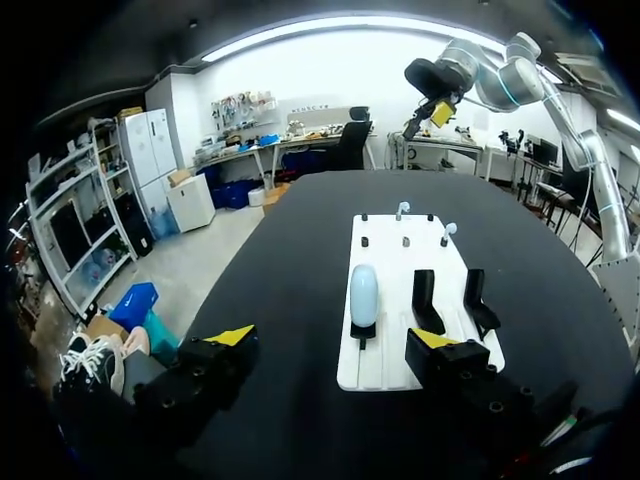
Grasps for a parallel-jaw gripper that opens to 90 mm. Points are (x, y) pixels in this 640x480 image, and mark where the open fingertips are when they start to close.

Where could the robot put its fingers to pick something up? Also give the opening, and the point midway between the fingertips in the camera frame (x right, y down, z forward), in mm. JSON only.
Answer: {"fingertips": [[338, 307], [388, 306]], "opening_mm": 44, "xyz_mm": [25, 48, 176]}

